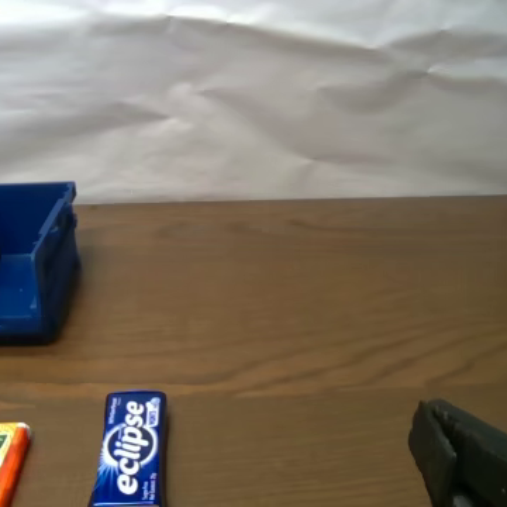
you need to point at the blue mint box located at (134, 442) - up or down in your camera picture?

Down

